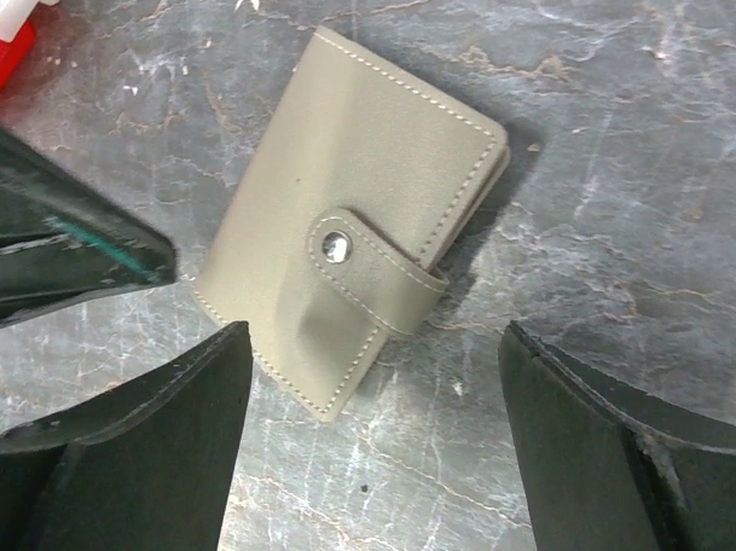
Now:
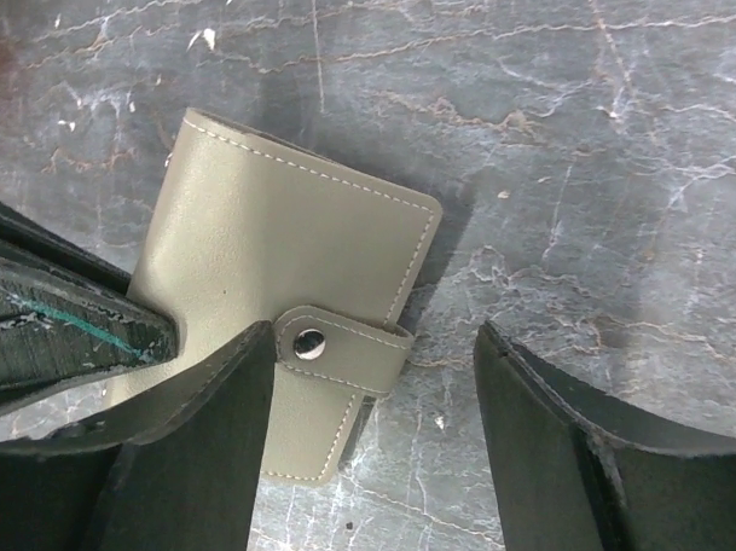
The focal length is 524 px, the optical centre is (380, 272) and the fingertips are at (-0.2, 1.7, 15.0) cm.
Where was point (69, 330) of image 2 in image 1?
[93, 251]
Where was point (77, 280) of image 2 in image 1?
[103, 209]
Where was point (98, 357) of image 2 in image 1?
[115, 275]
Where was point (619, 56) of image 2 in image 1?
out of view
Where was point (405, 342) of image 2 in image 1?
[435, 284]
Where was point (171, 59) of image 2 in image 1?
[219, 22]
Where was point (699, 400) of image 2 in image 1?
out of view
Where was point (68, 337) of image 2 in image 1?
[92, 257]
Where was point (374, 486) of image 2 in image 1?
[389, 450]
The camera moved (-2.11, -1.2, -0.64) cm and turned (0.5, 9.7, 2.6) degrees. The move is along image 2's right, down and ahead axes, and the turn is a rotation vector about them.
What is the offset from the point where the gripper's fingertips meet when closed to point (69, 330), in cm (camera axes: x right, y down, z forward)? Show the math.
Same point in image 1: (93, 251)
Lens distortion: small
Corrected for the turn = (93, 251) rotated by (-0.5, -9.7, -2.6) degrees = (-36, 270)
Disparity in x = -36 - 69 = -105 px
Pixels from centre = -36 - 380 = -416 px
Depth = (focal length * move right - pixels from centre * move ahead) / disparity = (524 * (-2.11) - (-416) * (-0.64)) / (-105) = (-1105.64 - 266.24) / (-105) = -1371.88 / (-105) = 13.1 cm
Right of the camera = (x - centre x) * depth / focal length = (69 - 380) * 13.1 / 524 = -7.8 cm
Down from the camera = (y - centre y) * depth / focal length = (330 - 272) * 13.1 / 524 = 1.4 cm
Offset = (right, down, depth) - fingertips = (-7.8, 1.4, 13.1) - (-0.2, 1.7, 15.0) = (-7.6, -0.3, -1.9) cm
Would the fingertips close on that exact spot? no
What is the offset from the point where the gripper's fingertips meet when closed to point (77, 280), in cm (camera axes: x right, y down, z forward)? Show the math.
Same point in image 1: (103, 209)
Lens distortion: small
Corrected for the turn = (103, 209) rotated by (-0.5, -9.7, -2.6) degrees = (-26, 223)
Disparity in x = -26 - 77 = -103 px
Pixels from centre = -26 - 380 = -406 px
Depth = (focal length * move right - pixels from centre * move ahead) / disparity = (524 * (-2.11) - (-406) * (-0.64)) / (-103) = (-1105.64 - 259.84) / (-103) = -1365.48 / (-103) = 13.3 cm
Right of the camera = (x - centre x) * depth / focal length = (77 - 380) * 13.3 / 524 = -7.7 cm
Down from the camera = (y - centre y) * depth / focal length = (280 - 272) * 13.3 / 524 = 0.2 cm
Offset = (right, down, depth) - fingertips = (-7.7, 0.2, 13.3) - (-0.2, 1.7, 15.0) = (-7.5, -1.5, -1.7) cm
Would the fingertips close on that exact spot? no
